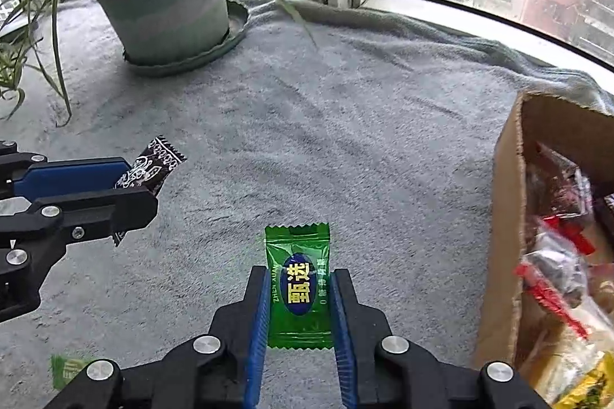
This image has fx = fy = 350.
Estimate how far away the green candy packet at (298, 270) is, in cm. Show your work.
True size ≈ 4.6 cm
Edges: (297, 226), (300, 348)
Size in pixels = √((300 - 297)² + (348 - 226)²) = 122 px
Depth = focal length × true size / size in pixels = 350 × 4.6 / 122 = 13.2 cm
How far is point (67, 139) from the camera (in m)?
0.301
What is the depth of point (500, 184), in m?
0.198
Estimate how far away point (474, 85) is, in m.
0.286
